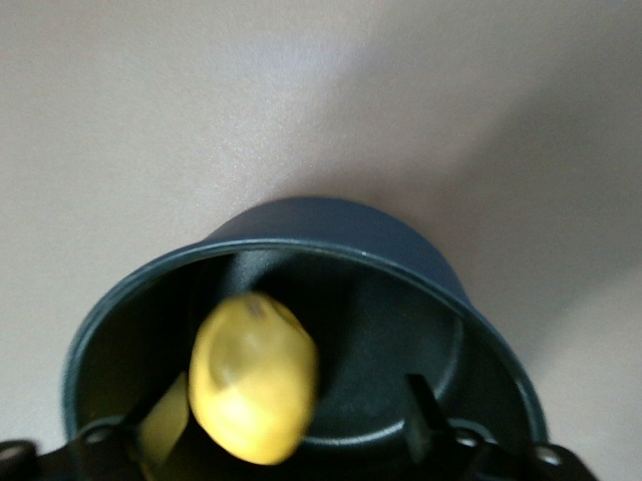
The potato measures 2 inches across.
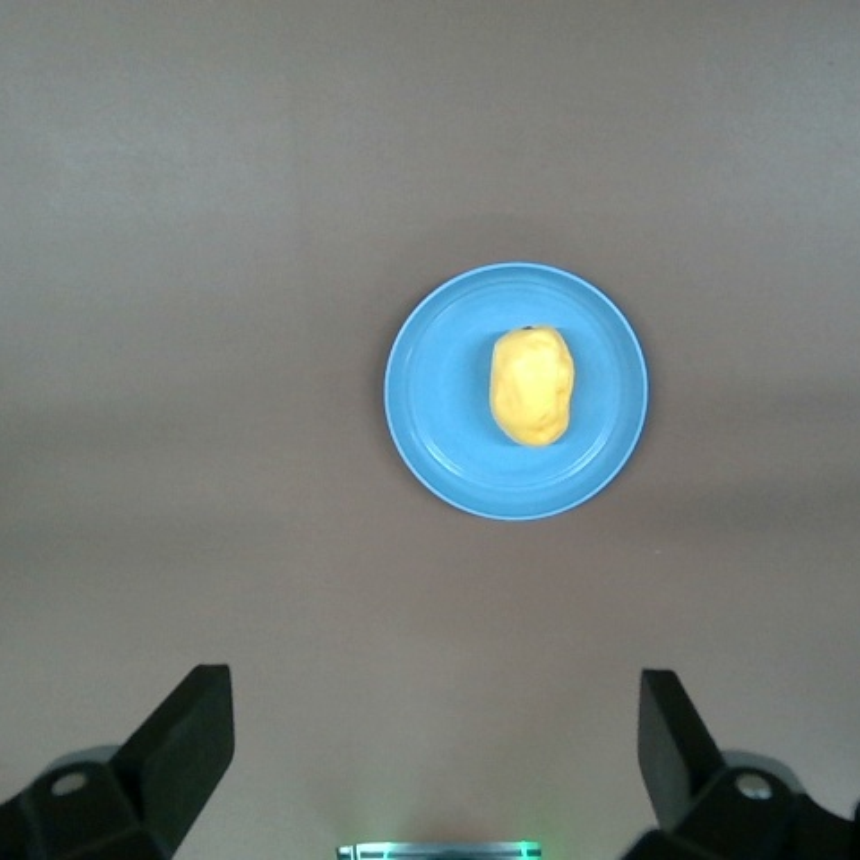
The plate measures 8 inches across.
